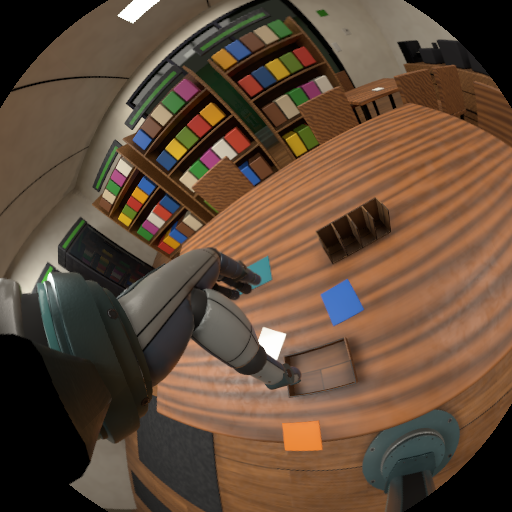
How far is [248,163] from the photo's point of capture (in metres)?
2.28

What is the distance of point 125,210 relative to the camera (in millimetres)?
2372

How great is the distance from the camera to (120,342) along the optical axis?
0.117 ft

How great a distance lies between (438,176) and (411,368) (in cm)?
48.2

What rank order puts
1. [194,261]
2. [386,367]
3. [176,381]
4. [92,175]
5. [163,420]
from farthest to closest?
1. [92,175]
2. [163,420]
3. [176,381]
4. [386,367]
5. [194,261]

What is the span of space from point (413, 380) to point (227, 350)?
0.33m

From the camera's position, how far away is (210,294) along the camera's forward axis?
8.3 cm

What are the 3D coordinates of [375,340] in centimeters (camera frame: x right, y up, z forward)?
(21.5, -15.2, 24.5)

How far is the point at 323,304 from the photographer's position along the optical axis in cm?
35.3

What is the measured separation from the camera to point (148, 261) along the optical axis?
4306mm

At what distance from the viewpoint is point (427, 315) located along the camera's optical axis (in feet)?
0.65

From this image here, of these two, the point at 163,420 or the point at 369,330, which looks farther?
the point at 163,420

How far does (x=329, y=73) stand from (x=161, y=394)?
314.3 cm

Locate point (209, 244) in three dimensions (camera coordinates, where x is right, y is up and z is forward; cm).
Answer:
(-22.6, 5.6, 84.4)

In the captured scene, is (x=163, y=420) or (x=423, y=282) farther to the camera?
(x=163, y=420)

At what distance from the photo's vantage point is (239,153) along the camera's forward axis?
7.102 ft

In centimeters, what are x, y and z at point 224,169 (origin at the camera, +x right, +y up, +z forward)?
(-24.4, 67.0, 125.4)

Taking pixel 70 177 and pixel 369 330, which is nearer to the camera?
pixel 369 330

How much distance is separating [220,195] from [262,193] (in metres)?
0.75

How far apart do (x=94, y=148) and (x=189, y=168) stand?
9.675 ft

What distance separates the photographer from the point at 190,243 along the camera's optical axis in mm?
1026

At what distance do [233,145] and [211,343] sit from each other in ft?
7.71

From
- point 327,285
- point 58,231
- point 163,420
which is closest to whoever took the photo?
point 327,285
